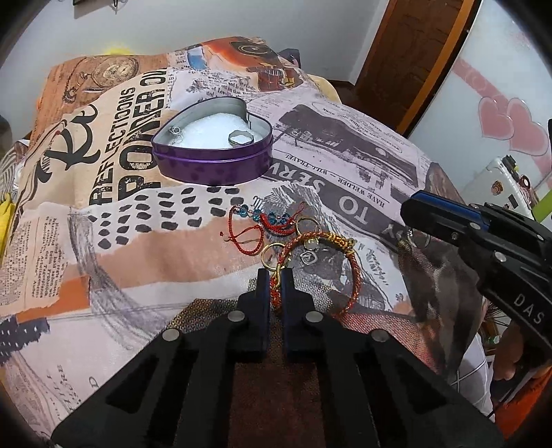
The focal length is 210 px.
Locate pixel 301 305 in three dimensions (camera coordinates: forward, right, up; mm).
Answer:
(89, 11, -37)

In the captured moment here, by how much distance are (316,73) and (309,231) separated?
2.002 meters

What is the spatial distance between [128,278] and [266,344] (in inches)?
3.34

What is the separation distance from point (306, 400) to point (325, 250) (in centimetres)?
9.7

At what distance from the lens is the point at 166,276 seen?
0.109 metres

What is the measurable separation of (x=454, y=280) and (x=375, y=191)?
110mm

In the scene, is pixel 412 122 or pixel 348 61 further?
pixel 348 61

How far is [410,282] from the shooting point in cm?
12.6

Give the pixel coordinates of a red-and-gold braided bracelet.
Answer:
[348, 272]

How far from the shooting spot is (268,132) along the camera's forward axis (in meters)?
0.162

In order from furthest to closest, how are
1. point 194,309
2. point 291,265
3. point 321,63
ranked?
1. point 321,63
2. point 291,265
3. point 194,309

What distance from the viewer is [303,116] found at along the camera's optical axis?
23.1 cm

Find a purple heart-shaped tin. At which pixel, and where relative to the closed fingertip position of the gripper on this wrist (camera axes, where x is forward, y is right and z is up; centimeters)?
(214, 165), offset (1.9, -4.6, 7.7)

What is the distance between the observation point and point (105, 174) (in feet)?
0.457

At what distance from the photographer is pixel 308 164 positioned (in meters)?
0.183

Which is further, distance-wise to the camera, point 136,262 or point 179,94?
point 179,94

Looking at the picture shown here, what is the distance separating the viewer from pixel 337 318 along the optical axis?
111 mm

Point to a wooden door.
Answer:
(414, 52)

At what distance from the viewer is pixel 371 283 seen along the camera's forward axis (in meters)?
0.128

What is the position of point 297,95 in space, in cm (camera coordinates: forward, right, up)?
(27.3, 3.2, 18.8)
